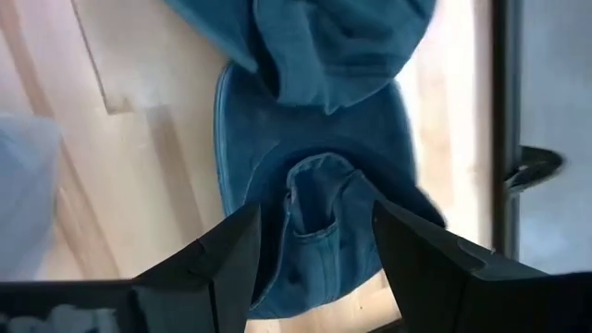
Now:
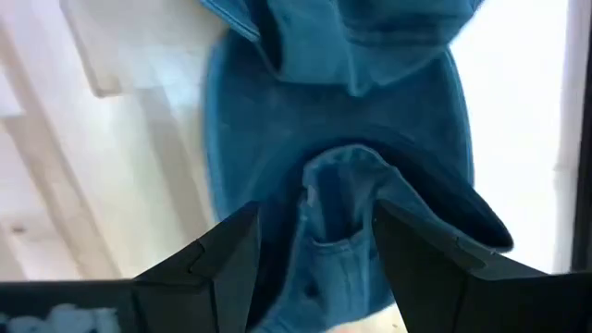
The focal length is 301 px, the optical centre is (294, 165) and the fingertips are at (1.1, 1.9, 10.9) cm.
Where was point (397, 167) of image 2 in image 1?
[361, 170]
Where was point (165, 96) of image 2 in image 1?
[169, 115]
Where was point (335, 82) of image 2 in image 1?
[315, 104]
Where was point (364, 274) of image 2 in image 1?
[337, 259]
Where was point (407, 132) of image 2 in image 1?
[366, 142]
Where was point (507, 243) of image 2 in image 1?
[443, 225]
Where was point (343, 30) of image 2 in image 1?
[320, 66]
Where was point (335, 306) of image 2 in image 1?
[314, 290]
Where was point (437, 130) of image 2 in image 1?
[388, 140]
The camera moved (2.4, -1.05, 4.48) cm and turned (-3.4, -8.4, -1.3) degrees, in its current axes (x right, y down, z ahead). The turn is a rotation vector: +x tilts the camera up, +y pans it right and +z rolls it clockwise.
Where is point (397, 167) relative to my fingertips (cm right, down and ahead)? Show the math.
In image 1: (361, 170)
Lens distortion: small
Without the rotation = (361, 170) rotated by (3.4, 8.4, 1.3) degrees = (409, 154)
Disparity in y = 154 - 167 = -13 px
Pixels from centre = 154 - 165 = -11 px
Depth = (focal length * move down - pixels from centre * move ahead) / disparity = (301 * (-1.05) - (-11) * 4.48) / (-13) = (-316.05 - (-49.28)) / (-13) = -266.77 / (-13) = 20.5 cm
Right of the camera = (x - centre x) * depth / focal length = (397 - 294) * 20.5 / 301 = 7.0 cm
Down from the camera = (y - centre y) * depth / focal length = (167 - 165) * 20.5 / 301 = 0.1 cm
Offset = (right, down, depth) - fingertips = (7.0, 0.1, 20.5) - (1.1, 1.9, 10.9) = (5.9, -1.8, 9.6) cm
Between the fingers? no
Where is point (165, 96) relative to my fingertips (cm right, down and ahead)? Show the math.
In image 1: (169, 115)
Lens distortion: small
Without the rotation = (169, 115) rotated by (3.4, 8.4, 1.3) degrees = (218, 97)
Disparity in x = 218 - 165 = 53 px
Pixels from centre = 218 - 294 = -76 px
Depth = (focal length * move right - pixels from centre * move ahead) / disparity = (301 * 2.4 - (-76) * 4.48) / 53 = (722.4 - (-340.48)) / 53 = 1062.88 / 53 = 20.1 cm
Right of the camera = (x - centre x) * depth / focal length = (165 - 294) * 20.1 / 301 = -8.6 cm
Down from the camera = (y - centre y) * depth / focal length = (96 - 165) * 20.1 / 301 = -4.6 cm
Offset = (right, down, depth) - fingertips = (-8.6, -4.6, 20.1) - (1.1, 1.9, 10.9) = (-9.7, -6.5, 9.2) cm
Between the fingers? no
